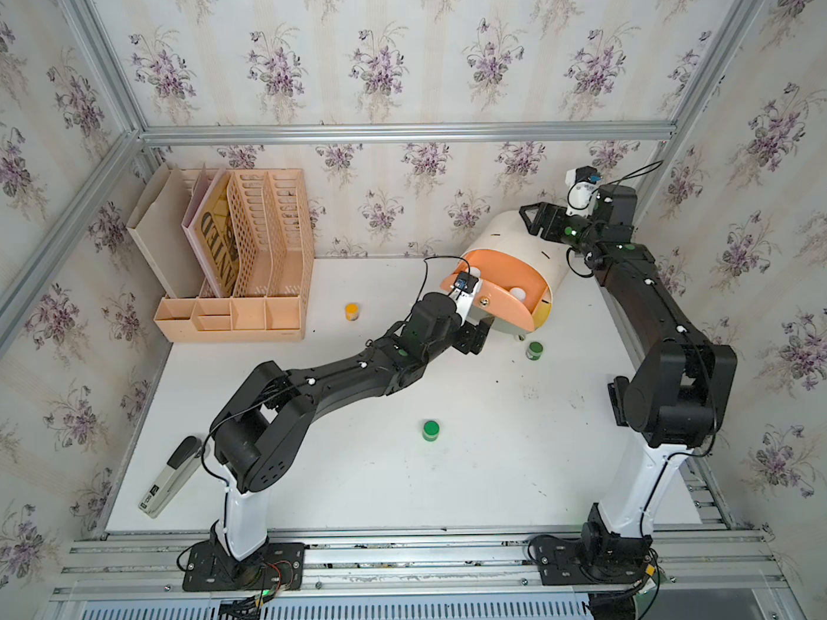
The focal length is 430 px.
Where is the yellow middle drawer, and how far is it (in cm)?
(543, 310), 91.3 cm
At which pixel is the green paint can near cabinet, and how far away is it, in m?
(533, 353), 1.002 m
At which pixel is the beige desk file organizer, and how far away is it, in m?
(267, 302), 1.018 m
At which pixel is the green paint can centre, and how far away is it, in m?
(431, 427), 0.880 m
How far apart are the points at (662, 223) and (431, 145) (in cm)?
59.3
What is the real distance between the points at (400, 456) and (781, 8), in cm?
105.6
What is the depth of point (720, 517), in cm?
82.0
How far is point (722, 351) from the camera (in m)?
0.515
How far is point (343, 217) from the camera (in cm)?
117.1
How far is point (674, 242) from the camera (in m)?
1.008
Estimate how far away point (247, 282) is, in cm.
112.8
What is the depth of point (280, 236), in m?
1.177
